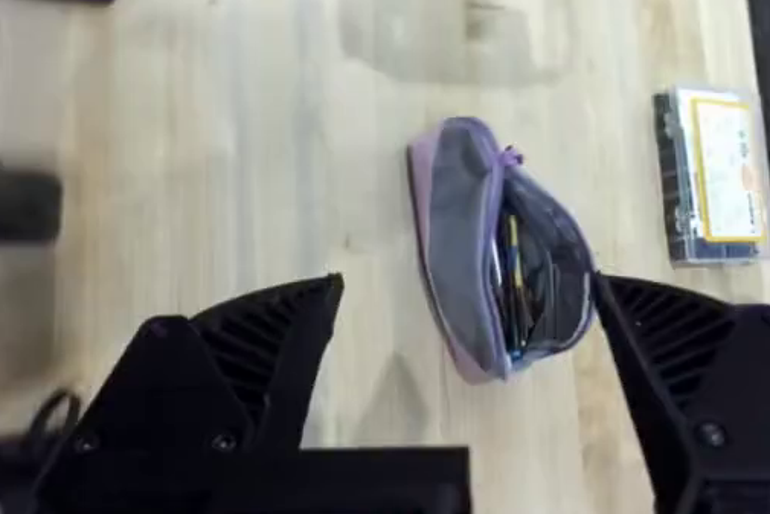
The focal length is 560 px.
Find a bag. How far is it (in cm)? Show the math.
Position in the image: (505, 339)
Edges: (443, 122), (544, 357)
Span in pixels = √((544 − 443)² + (357 − 122)²) = 256 px
True span ≈ 21.4 cm
Depth = focal length × true span ÷ span in pixels = 560 × 21.4 ÷ 256 = 46.8 cm
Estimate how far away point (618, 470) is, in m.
0.534
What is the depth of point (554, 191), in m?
0.552
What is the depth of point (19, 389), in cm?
36.2
